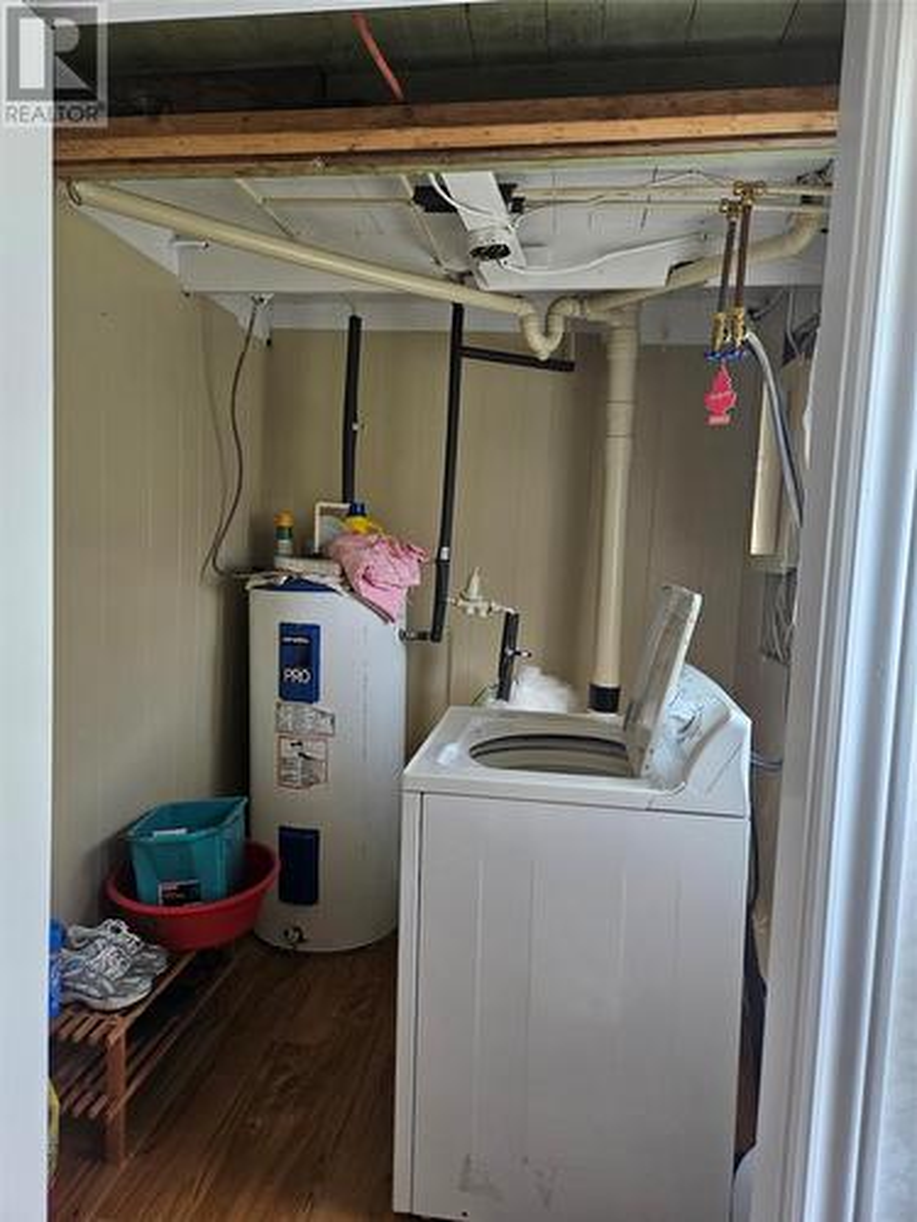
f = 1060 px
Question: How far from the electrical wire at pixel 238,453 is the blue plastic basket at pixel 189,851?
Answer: 1.33 meters

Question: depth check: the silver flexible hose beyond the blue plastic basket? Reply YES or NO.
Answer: NO

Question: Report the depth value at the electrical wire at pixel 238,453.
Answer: 3.42 meters

